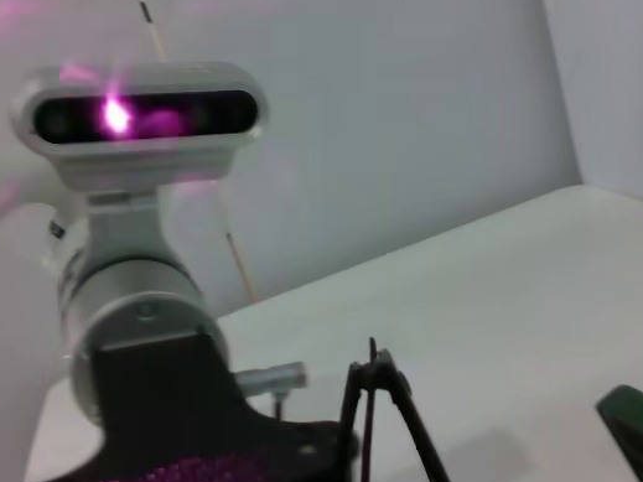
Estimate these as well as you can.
Q: How much further from the camera does pixel (288, 40) appear to be than pixel (576, 430), in cm?
A: 25.8
Q: Of the two, pixel (559, 434) and pixel (466, 293), which one is farther back?
A: pixel (466, 293)
Q: Please compare pixel (380, 234) and pixel (372, 473) and say which is nearer to the camera.
A: pixel (372, 473)
Q: Let me know the depth of pixel (440, 254). Give it in cm.
A: 76.0
Q: What's the length of the vector from pixel (288, 40) to pixel (440, 254), in cm?
A: 26.0
